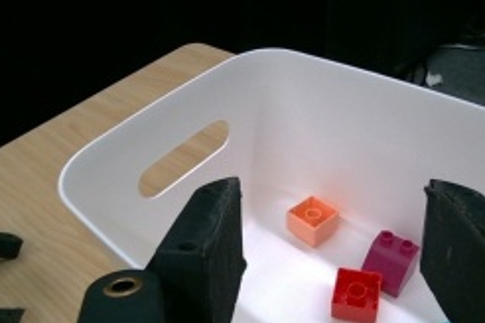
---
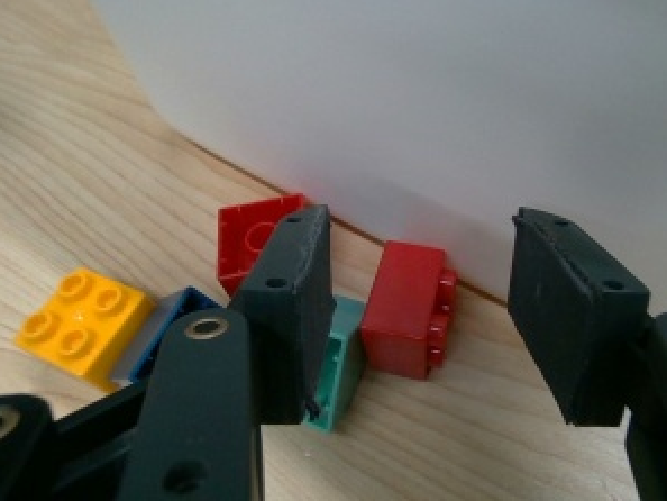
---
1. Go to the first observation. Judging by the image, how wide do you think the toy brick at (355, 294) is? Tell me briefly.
Around 32 mm across.
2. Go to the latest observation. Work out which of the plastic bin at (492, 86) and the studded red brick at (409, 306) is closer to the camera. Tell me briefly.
That would be the plastic bin.
